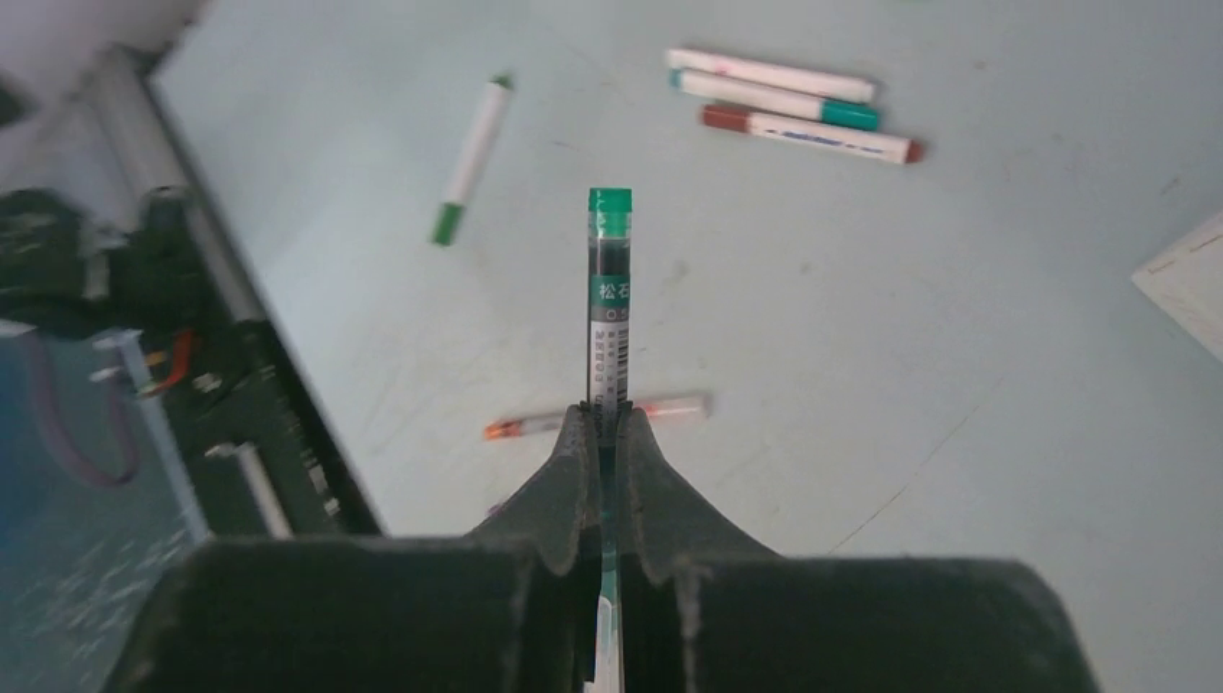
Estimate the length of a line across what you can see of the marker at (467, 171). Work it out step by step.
True span ≈ 12.7 cm
Endpoints: (439, 244), (505, 74)
Span in pixels = √((505 - 439)² + (244 - 74)²) = 182 px
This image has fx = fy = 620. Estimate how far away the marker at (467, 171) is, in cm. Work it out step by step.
Distance = focal length · true span / span in pixels = 620 · 12.7 / 182 = 43.3 cm
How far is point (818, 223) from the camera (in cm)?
34.1
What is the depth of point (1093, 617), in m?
0.277
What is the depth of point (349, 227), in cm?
46.8
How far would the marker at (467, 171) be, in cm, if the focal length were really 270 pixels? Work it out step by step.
Distance = focal length · true span / span in pixels = 270 · 12.7 / 182 = 18.8 cm
